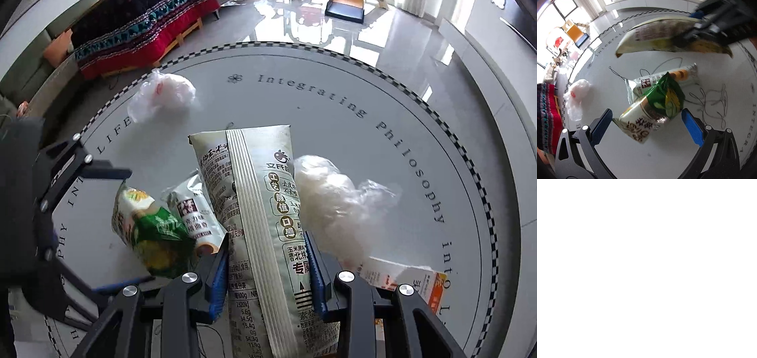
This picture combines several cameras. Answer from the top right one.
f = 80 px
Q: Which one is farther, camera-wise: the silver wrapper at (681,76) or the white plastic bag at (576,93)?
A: The white plastic bag sits farther back.
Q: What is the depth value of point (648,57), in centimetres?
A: Its depth is about 18.1 centimetres.
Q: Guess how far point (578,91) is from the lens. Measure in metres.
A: Close to 0.156 metres.
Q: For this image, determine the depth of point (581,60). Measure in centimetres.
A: The camera is 24.5 centimetres from point (581,60).
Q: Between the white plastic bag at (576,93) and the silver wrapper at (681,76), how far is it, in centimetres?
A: Just about 22.8 centimetres.
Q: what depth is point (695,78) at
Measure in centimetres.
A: Estimated at 14.6 centimetres.
